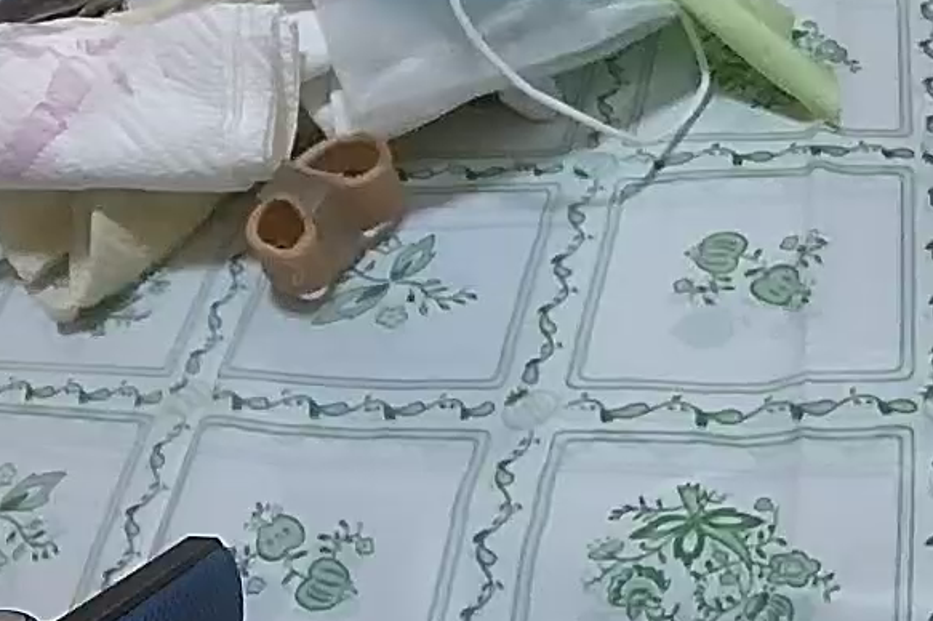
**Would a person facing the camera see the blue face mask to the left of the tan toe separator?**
yes

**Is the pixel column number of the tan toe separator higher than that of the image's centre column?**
no

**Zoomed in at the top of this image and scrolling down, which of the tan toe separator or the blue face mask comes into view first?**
the blue face mask

